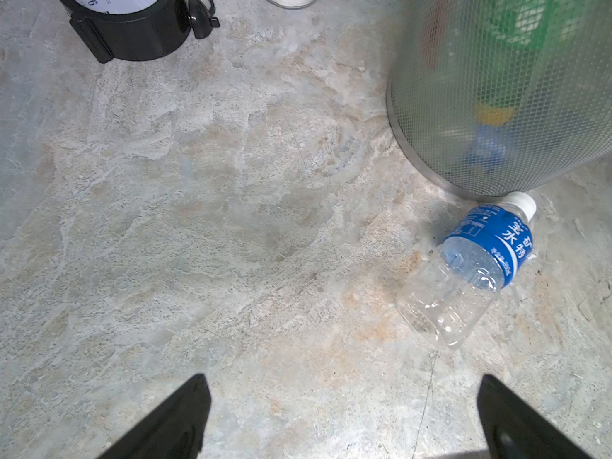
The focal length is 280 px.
With respect to the fingers, the black alarm clock is located on the left.
Depth-wise, along the approach, the black alarm clock lies in front of the fingers by 247 millimetres.
The gripper's vertical error to the black alarm clock, expressed in its own frame, is 133 millimetres up.
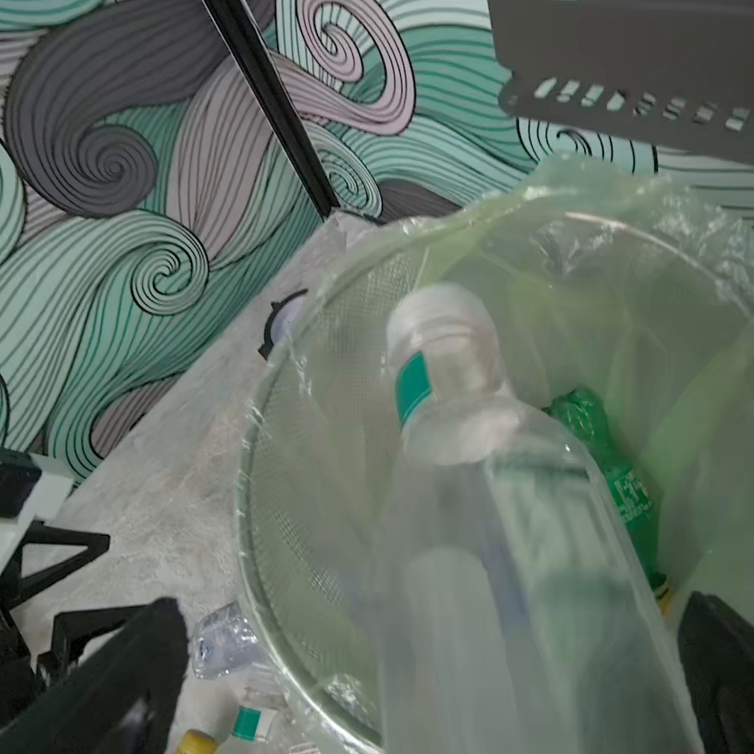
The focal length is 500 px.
With respect to the fingers, the green bottle at (576, 409) is located on the right.
Depth-wise, along the approach, the green bottle at (576, 409) lies in front of the fingers by 240 millimetres.
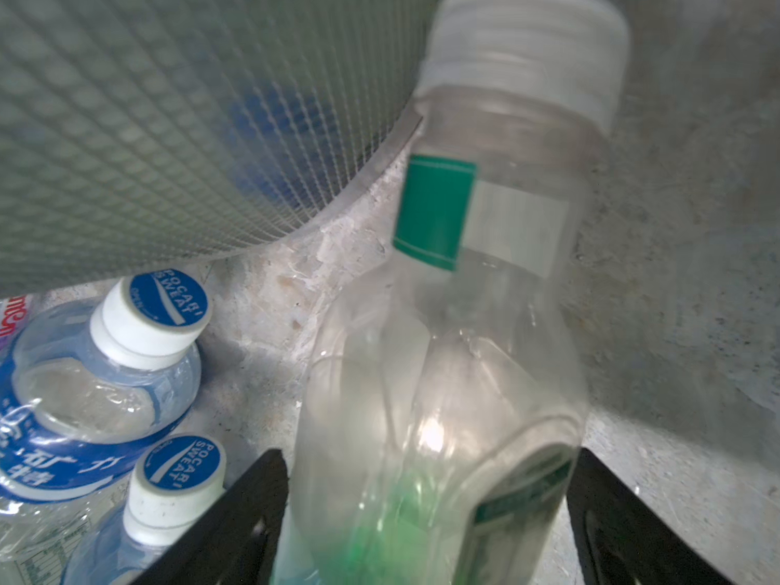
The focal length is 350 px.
With respect to the fingers, the bottle at (90, 388) is located on the left.
Depth-wise, along the approach, the bottle at (90, 388) lies in front of the fingers by 28 millimetres.
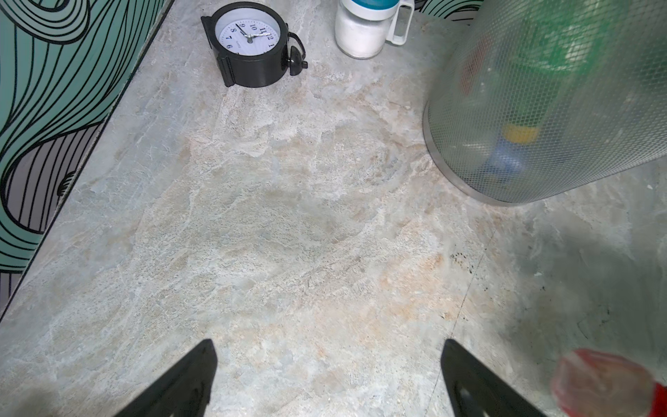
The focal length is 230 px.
With respect to the fingers, the black alarm clock is located on the left.
Depth-wise, along the approach, the white jar lies in front of the fingers by 335 millimetres.
